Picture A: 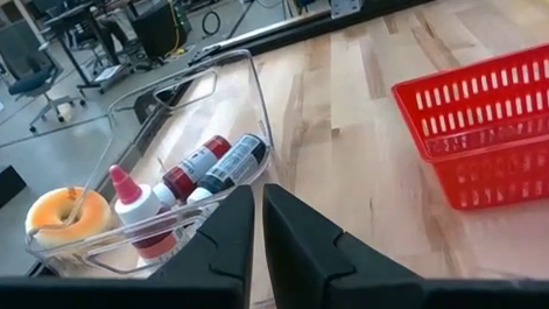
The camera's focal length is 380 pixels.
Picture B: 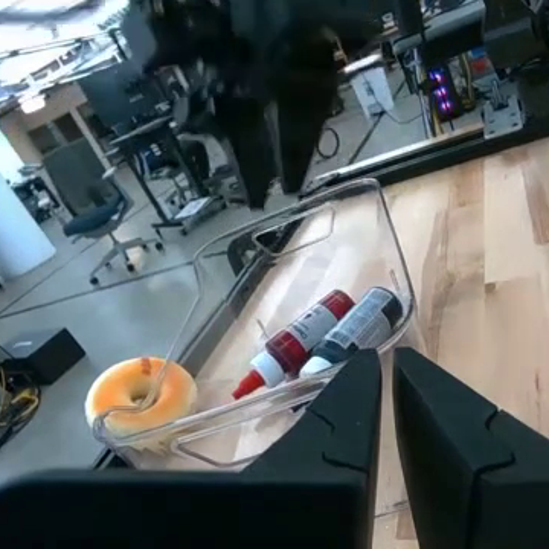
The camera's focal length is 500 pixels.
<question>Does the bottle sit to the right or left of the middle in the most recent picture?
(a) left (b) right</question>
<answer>b</answer>
